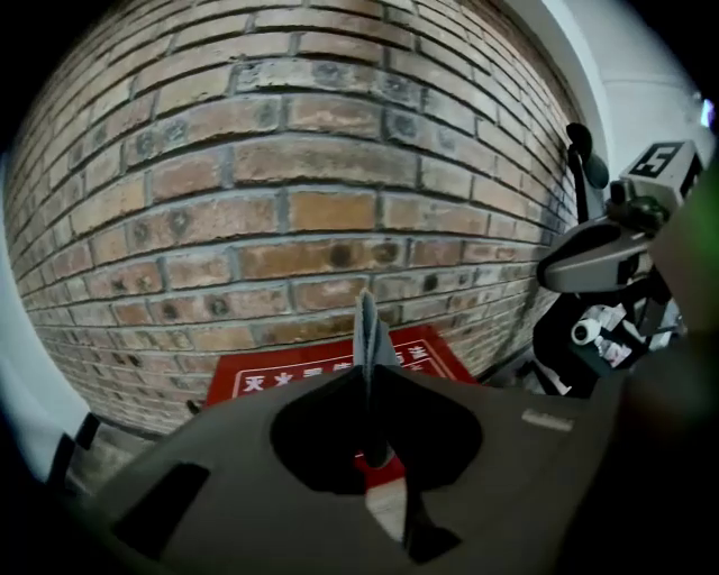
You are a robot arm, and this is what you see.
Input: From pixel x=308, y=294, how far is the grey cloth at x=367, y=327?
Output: 6.1 inches
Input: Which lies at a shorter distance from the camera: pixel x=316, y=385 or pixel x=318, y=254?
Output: pixel x=316, y=385
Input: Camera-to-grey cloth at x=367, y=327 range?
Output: 4.2 inches
